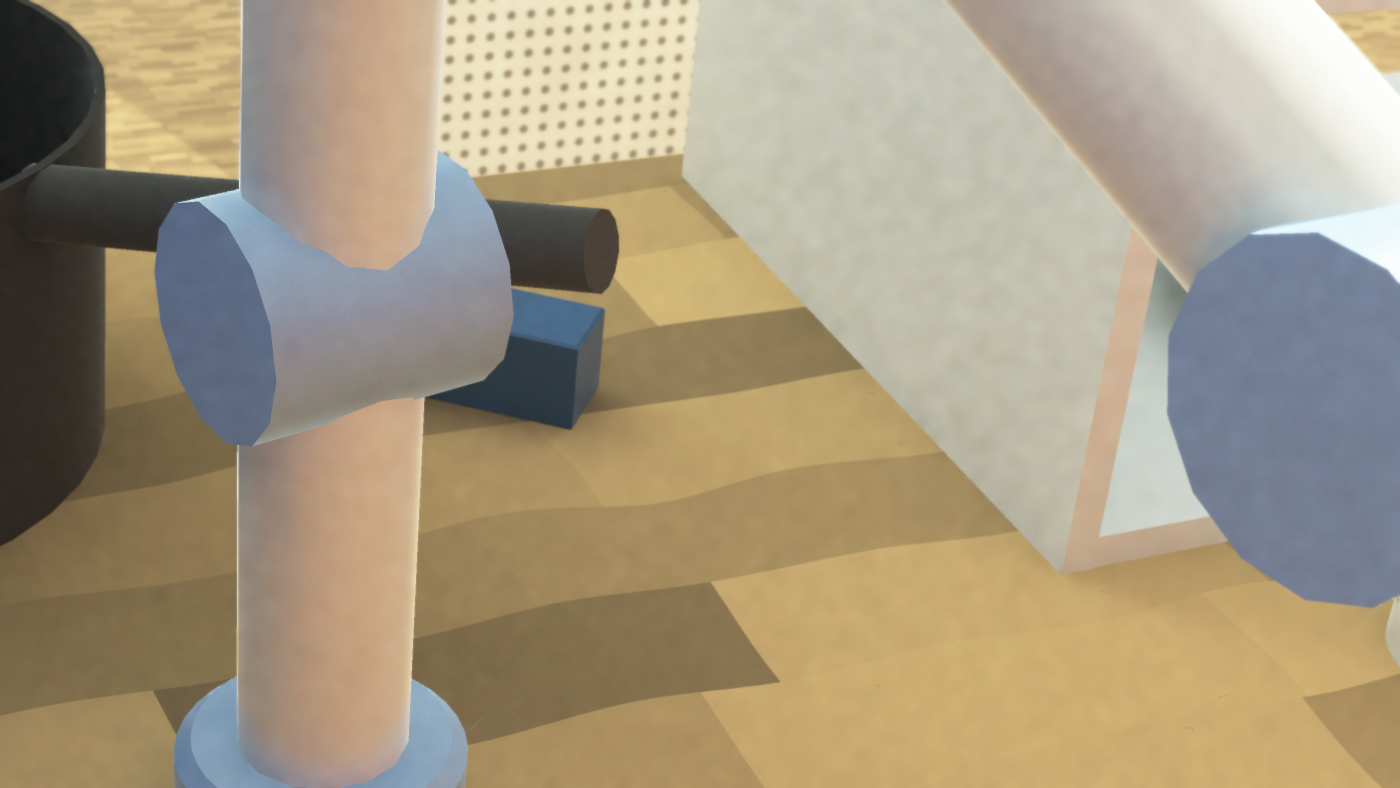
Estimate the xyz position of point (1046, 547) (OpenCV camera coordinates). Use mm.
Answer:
(107, 47, 783)

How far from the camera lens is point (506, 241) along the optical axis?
2.093ft

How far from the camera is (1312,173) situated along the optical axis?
0.36 meters

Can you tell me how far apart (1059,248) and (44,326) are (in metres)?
0.30

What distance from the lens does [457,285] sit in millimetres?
548

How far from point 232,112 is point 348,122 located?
198.5cm

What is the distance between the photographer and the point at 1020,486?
2.600ft

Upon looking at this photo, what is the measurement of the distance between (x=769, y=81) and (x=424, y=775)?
1.230ft

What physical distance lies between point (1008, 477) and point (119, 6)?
202.6 cm

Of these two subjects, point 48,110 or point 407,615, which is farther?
point 48,110

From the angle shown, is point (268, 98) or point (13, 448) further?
point (13, 448)

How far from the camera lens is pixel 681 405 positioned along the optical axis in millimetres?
843

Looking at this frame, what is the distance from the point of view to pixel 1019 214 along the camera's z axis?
0.77 meters

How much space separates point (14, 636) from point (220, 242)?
0.711ft

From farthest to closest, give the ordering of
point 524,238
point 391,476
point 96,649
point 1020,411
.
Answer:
point 1020,411, point 96,649, point 524,238, point 391,476

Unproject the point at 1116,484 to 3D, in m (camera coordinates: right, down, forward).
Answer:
(0.132, 0.029, 0.805)

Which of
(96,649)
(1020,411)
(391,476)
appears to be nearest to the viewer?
(391,476)

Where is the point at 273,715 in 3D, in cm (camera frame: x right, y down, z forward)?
(-10.0, 7.6, 59.7)

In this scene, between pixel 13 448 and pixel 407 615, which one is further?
pixel 13 448

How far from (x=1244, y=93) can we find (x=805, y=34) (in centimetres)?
52.9

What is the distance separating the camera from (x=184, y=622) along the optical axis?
0.71 meters

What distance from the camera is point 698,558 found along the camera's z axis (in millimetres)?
767

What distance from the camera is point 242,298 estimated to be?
52.9cm
